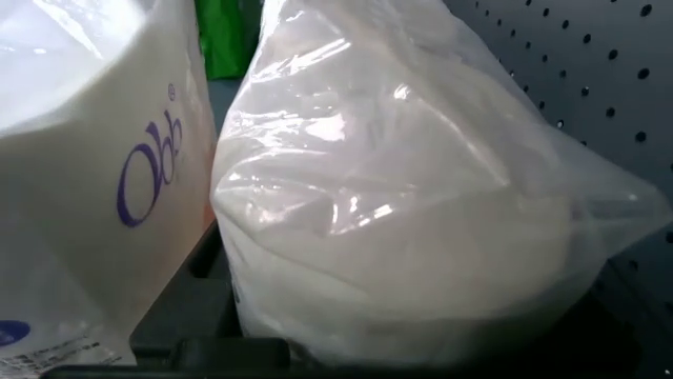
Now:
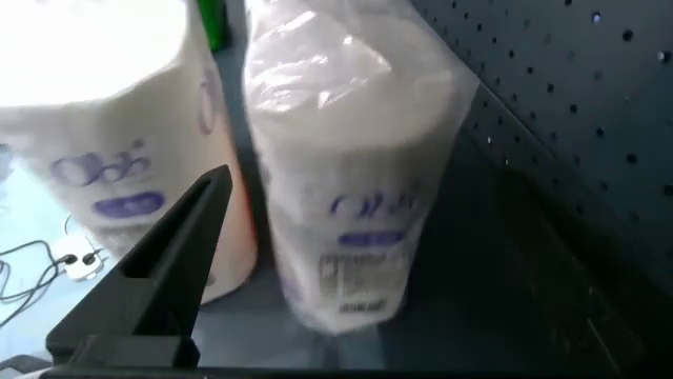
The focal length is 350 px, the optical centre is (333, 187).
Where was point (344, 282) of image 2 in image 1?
out of view
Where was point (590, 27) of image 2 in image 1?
out of view
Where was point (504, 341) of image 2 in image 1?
out of view
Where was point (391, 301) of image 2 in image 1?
out of view
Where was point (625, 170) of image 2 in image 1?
out of view
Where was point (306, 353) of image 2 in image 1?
out of view
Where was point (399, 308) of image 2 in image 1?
out of view
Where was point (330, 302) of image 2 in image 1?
out of view
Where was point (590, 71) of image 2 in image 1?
out of view
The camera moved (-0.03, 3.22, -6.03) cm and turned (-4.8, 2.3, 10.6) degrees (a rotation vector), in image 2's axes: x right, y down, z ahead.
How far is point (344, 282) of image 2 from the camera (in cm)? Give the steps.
Same point in image 1: out of view, so can't triangulate
Estimated depth ≈ 16.3 cm
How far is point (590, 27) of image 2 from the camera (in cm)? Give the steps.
Same point in image 1: out of view, so can't triangulate
Estimated depth ≈ 23.2 cm
